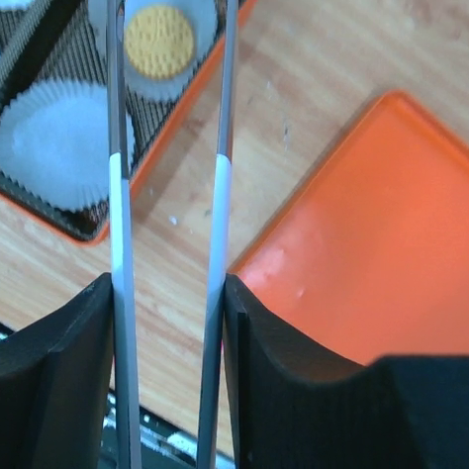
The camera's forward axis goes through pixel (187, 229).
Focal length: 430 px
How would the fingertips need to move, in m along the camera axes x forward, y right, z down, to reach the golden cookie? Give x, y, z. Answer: (0.133, -0.012, -0.150)
